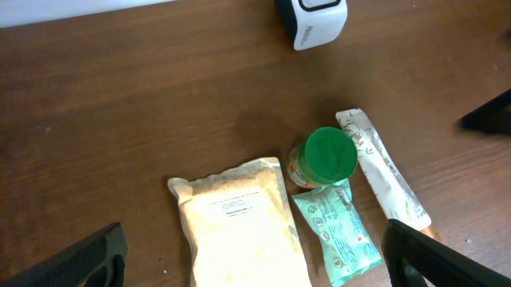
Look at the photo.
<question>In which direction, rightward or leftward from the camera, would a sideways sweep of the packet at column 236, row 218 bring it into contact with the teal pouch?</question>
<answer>rightward</answer>
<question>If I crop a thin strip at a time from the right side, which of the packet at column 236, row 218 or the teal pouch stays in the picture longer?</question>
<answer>the packet</answer>
